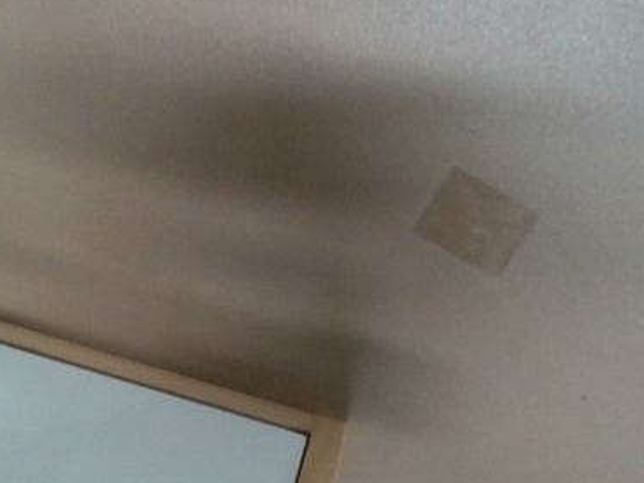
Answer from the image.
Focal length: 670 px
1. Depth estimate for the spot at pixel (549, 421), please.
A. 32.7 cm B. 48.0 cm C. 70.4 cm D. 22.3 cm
D
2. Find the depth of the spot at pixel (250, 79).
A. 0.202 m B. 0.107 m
A
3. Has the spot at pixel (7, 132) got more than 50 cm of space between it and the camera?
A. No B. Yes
A
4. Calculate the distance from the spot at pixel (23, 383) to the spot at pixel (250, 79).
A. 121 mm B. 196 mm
A
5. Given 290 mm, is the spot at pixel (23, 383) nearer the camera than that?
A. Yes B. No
A
